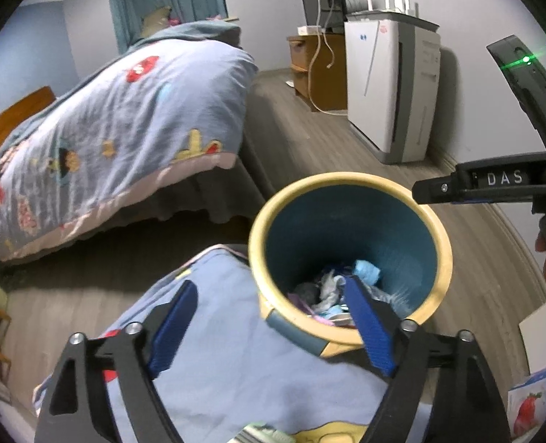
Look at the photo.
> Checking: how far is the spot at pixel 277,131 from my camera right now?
Roughly 109.9 cm from the viewpoint.
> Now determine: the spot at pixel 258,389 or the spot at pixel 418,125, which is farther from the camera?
That would be the spot at pixel 418,125.
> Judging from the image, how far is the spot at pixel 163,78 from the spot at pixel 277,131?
My estimate is 87.5 cm.
